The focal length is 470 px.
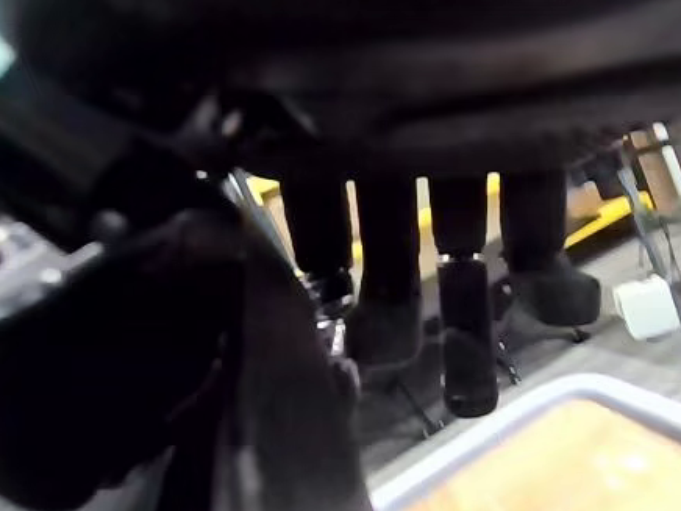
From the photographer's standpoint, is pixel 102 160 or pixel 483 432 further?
pixel 483 432

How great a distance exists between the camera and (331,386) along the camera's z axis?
6.7 cm

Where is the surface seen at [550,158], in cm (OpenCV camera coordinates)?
(3.2, -1.5, 7.1)

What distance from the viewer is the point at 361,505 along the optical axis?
0.202 feet

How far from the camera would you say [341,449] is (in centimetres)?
6.3

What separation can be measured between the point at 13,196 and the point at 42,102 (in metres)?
0.011

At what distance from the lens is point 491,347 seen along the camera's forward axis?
4.84 inches

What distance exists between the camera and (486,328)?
4.77 inches

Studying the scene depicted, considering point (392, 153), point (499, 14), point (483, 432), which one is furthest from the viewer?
point (483, 432)

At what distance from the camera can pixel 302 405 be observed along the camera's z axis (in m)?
0.060

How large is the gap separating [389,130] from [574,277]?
86 millimetres

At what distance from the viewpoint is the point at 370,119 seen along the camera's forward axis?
6.0cm

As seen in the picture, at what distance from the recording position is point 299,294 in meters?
0.071

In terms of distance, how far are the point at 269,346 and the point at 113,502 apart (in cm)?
2.3

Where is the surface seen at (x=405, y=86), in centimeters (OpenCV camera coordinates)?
(0.7, -1.9, 5.5)

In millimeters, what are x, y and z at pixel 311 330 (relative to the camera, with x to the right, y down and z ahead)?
(-4, 11, 69)

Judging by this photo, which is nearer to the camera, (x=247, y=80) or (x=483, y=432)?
(x=247, y=80)

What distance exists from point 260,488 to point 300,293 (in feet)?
0.095

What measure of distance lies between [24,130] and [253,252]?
2.8cm

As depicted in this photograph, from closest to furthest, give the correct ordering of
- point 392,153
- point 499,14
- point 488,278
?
point 499,14 < point 392,153 < point 488,278

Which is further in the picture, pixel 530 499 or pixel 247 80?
pixel 530 499

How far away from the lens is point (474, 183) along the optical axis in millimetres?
109
